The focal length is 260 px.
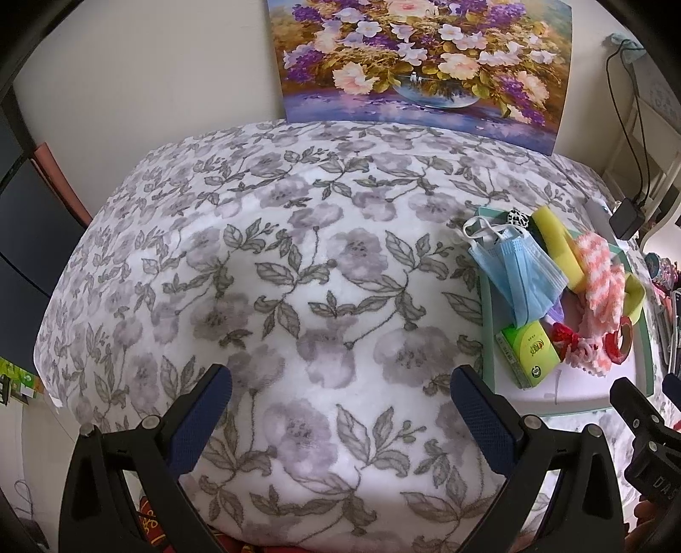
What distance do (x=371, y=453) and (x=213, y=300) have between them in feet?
0.762

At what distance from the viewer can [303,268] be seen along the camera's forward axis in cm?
28.6

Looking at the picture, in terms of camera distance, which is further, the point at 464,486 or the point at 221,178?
the point at 221,178

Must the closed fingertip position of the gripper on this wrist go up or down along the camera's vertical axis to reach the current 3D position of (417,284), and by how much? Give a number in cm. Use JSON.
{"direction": "up", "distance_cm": 4.3}

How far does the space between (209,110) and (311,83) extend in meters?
0.300

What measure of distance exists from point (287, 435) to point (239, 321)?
0.128m

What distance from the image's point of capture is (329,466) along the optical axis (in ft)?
0.611

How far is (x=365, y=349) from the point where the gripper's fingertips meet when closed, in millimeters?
110

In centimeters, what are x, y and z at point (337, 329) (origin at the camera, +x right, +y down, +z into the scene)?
(-0.2, 3.5, 24.8)

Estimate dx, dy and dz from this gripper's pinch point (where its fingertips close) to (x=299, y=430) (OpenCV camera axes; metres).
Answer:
(-0.035, 0.086, 0.073)

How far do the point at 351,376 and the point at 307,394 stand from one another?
0.042 metres

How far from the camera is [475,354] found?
0.221 m

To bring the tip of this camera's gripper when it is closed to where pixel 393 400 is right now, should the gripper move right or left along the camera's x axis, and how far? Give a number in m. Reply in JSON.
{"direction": "right", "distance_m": 0.047}

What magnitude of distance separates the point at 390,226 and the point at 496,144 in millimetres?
345

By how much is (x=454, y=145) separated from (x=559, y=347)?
0.378 meters

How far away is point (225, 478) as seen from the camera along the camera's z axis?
182 mm

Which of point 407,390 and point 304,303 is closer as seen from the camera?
point 407,390

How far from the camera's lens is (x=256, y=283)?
0.926 ft

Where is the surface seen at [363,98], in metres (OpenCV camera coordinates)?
(0.048, -0.383, 0.411)

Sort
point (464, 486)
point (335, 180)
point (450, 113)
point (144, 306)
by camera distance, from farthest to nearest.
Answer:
point (450, 113) → point (335, 180) → point (144, 306) → point (464, 486)

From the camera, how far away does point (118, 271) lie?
325 millimetres

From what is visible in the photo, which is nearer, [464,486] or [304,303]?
[464,486]

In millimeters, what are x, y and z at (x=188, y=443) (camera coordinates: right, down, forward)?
(-50, 50, 65)

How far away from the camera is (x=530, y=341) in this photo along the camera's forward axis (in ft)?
0.630

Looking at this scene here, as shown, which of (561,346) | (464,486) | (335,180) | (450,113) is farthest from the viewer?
(450,113)

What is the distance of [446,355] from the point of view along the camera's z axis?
22.5 centimetres

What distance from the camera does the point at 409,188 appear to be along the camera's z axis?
0.335 m
